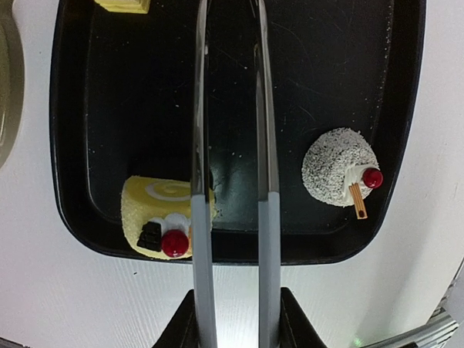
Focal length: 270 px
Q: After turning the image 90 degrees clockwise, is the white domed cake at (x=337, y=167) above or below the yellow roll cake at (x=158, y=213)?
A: Below
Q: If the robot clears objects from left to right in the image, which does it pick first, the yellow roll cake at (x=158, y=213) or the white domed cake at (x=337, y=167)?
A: The yellow roll cake
